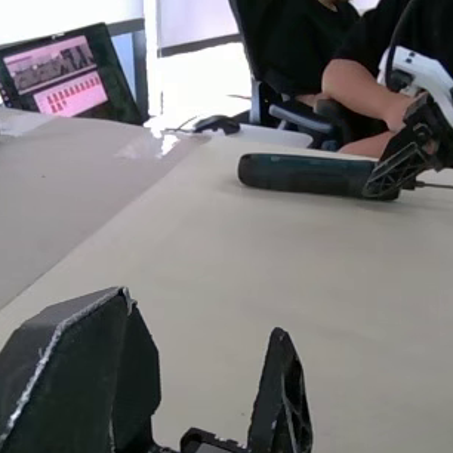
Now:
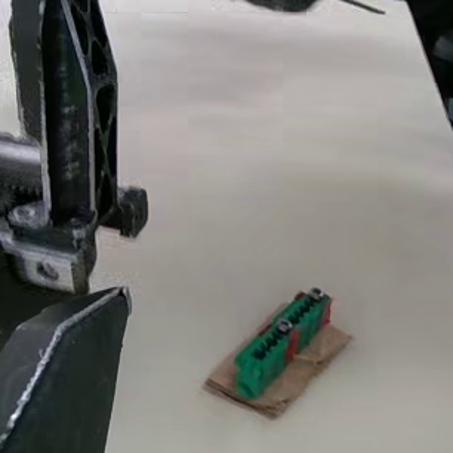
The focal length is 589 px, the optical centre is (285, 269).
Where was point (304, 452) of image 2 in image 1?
out of view
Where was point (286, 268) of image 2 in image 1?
out of view
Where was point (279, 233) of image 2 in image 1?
out of view
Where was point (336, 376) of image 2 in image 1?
out of view
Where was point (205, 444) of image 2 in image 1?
out of view
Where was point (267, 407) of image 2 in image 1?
out of view
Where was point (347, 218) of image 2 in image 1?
out of view
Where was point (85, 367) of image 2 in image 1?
on the gripper
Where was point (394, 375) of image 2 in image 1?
out of view
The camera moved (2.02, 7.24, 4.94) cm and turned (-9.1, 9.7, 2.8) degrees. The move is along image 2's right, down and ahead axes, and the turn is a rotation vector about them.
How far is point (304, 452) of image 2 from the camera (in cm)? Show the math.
In image 1: out of view, so can't triangulate
Depth: about 18.2 cm
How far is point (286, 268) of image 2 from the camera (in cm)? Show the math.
In image 1: out of view, so can't triangulate
Depth: about 25.4 cm
